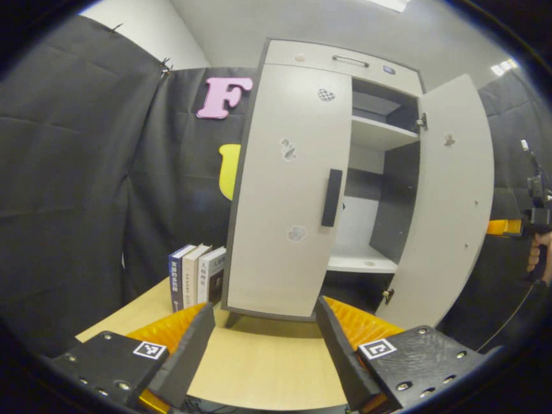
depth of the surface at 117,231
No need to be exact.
820mm
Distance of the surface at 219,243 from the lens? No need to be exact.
1043mm
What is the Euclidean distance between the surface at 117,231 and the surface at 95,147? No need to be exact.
503mm
